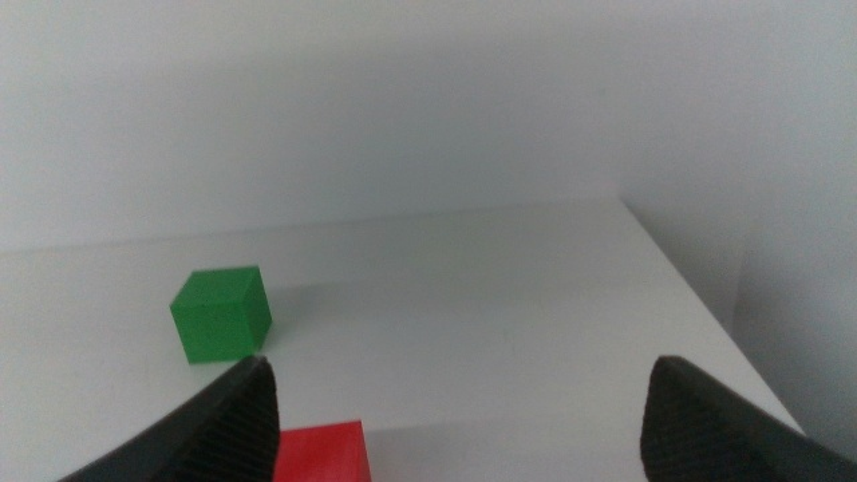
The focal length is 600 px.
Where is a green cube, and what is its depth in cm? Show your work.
Pixel: (221, 315)
Edges: (175, 326), (268, 303)
Apparent size = √((268 − 175)² + (326 − 303)²) = 96 px
Physical size ≈ 6.9 cm
Depth = focal length × physical size ÷ apparent size = 600 × 6.9 ÷ 96 = 43.1 cm
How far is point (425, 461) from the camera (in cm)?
34.4
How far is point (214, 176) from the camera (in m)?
0.62
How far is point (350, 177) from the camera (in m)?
0.63
